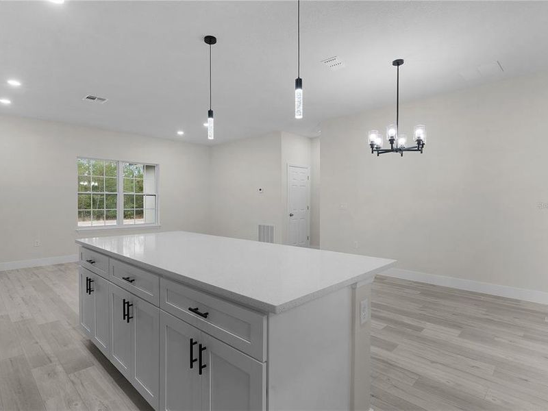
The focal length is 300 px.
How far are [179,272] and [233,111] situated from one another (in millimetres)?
4175

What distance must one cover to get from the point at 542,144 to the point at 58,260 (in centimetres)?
784

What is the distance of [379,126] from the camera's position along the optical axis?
16.2 ft

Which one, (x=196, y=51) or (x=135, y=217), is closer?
(x=196, y=51)

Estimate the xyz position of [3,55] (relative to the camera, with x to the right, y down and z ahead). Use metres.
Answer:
(-2.85, -1.58, 3.01)

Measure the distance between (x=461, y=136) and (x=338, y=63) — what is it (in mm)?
2157

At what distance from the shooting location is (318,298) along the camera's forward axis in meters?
1.26

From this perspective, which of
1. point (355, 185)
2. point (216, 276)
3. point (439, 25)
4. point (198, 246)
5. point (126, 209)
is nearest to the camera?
point (216, 276)

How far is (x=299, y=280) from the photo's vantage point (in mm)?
1295

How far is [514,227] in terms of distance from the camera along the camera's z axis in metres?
3.84

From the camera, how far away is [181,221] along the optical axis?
757 cm

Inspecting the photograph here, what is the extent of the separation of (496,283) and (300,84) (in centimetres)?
377

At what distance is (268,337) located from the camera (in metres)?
1.04

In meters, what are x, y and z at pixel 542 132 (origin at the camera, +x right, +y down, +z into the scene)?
(3.21, -0.87, 3.67)

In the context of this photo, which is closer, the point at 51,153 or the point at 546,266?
the point at 546,266

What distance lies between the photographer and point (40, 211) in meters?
5.43

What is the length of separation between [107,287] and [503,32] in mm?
3992

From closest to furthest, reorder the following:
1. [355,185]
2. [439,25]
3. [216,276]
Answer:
[216,276] < [439,25] < [355,185]

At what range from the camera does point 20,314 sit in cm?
314

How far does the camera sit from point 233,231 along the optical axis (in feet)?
24.7

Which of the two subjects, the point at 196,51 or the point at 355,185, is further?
the point at 355,185

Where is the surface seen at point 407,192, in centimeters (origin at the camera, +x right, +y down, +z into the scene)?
(206, -21, 466)

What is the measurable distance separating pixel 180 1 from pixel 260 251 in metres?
2.02
